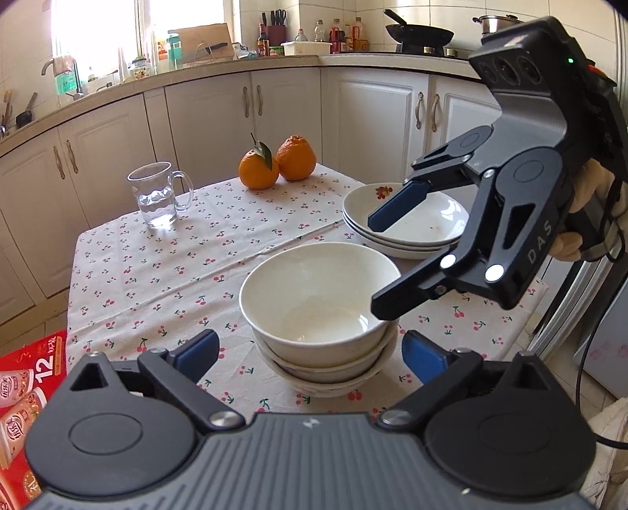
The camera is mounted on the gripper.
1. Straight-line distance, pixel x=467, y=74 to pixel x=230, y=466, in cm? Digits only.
99.9
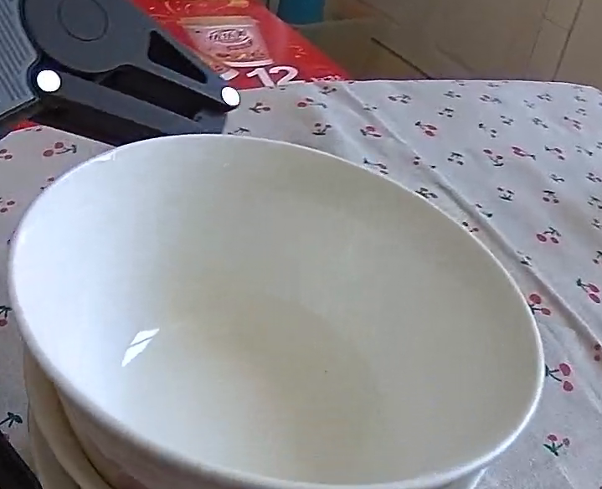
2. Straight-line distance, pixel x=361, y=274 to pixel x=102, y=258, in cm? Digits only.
6.6
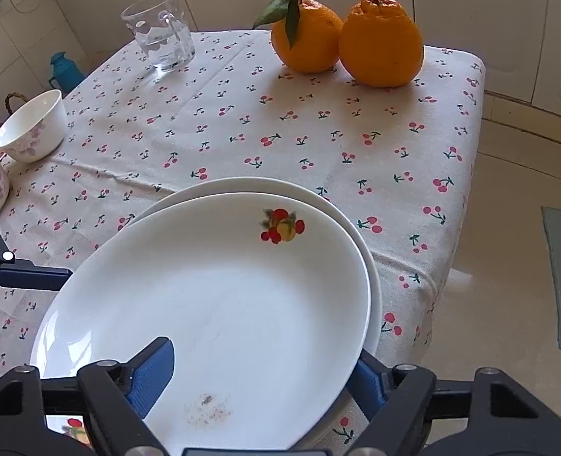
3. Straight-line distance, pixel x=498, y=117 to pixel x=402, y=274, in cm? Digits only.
106.5
